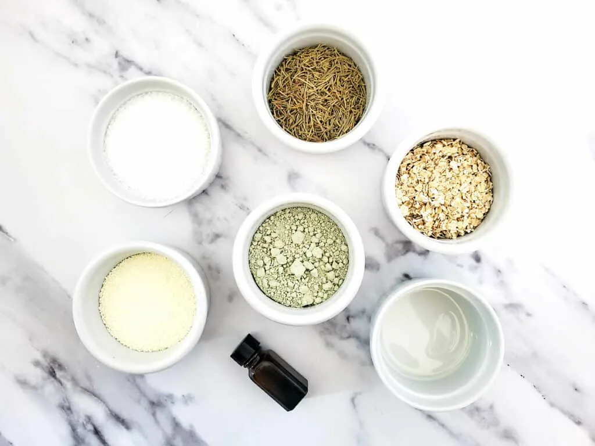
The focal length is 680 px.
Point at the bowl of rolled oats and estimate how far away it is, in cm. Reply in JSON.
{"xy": [447, 189], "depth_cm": 45.5}
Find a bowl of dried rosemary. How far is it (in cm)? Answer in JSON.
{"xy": [316, 88], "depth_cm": 46.7}
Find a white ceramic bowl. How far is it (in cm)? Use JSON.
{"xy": [99, 329], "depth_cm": 46.3}
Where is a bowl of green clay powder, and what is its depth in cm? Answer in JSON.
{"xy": [298, 260], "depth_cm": 45.1}
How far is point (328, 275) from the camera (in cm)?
45.2
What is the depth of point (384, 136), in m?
0.486
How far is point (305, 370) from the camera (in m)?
0.492
